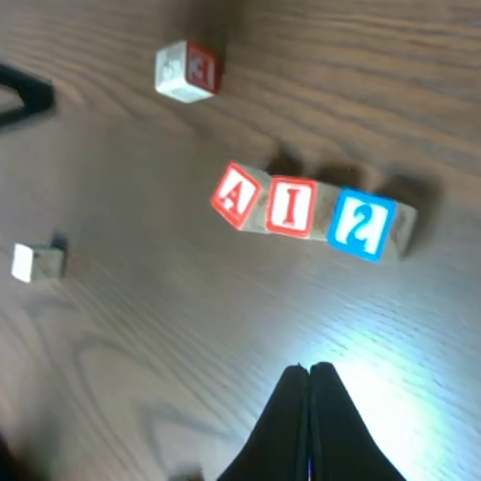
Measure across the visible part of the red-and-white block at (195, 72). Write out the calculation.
Real span ≈ 4.4 cm
Edges: (155, 72), (221, 72)
Span in pixels = 221 - 155 = 66 px
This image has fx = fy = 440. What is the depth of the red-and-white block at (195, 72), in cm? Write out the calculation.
Distance = focal length × real span / span in pixels = 440 × 4.4 / 66 = 29.3 cm
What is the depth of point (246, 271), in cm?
28.5
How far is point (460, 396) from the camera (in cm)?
20.7
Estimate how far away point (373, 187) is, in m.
0.237
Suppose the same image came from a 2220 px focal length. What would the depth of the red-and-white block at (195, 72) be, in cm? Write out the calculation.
Distance = focal length × real span / span in pixels = 2220 × 4.4 / 66 = 148.0 cm
